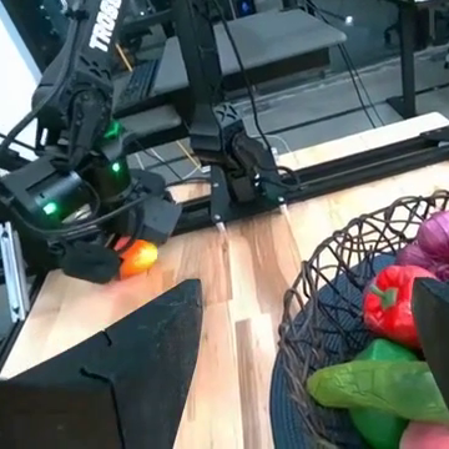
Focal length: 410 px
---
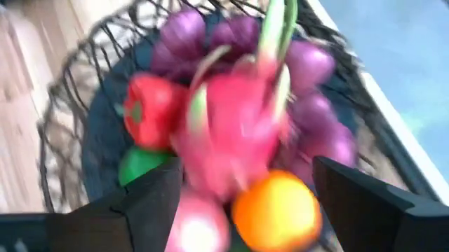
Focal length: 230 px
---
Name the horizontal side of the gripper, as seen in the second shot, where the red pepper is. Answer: left
